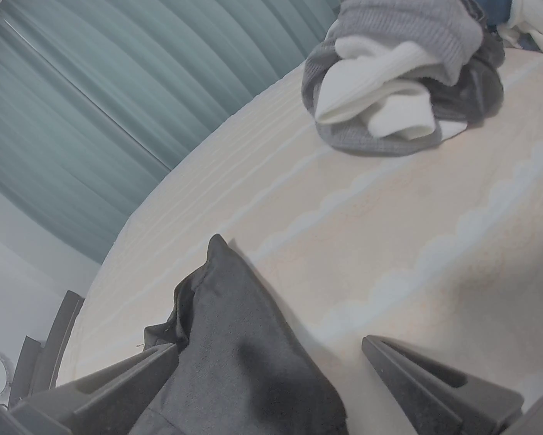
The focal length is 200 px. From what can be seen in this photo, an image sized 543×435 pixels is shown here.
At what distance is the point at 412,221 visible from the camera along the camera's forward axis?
99 millimetres

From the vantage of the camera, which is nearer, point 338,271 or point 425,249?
point 425,249

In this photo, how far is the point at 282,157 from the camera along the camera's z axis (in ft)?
0.816

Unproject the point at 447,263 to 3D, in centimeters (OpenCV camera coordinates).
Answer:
(8.3, 1.9, 7.5)

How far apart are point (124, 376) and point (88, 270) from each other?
2693 mm

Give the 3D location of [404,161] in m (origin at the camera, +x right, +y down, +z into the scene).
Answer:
(0.096, -0.043, 0.130)

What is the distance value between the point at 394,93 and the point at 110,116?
5.575 ft

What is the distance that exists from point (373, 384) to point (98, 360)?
0.458m

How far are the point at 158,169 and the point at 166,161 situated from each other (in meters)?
0.090

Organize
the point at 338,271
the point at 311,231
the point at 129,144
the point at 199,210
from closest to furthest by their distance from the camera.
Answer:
the point at 338,271 < the point at 311,231 < the point at 199,210 < the point at 129,144

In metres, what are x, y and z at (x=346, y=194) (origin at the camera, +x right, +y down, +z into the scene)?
(0.055, -0.018, 0.143)

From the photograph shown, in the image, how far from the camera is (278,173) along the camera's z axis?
0.225 m

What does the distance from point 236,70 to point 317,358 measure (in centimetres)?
145.9

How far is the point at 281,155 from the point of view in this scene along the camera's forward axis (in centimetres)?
25.5

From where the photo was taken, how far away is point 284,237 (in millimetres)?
152

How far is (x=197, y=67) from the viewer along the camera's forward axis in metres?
1.066

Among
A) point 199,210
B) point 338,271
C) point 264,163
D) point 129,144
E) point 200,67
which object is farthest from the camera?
point 129,144

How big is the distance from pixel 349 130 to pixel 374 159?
30 mm

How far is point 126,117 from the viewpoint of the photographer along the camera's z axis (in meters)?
1.142

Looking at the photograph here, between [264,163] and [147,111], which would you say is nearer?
[264,163]

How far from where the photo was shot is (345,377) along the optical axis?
2.69 inches

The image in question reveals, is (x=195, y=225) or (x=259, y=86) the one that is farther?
(x=259, y=86)

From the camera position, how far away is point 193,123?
127.5 centimetres
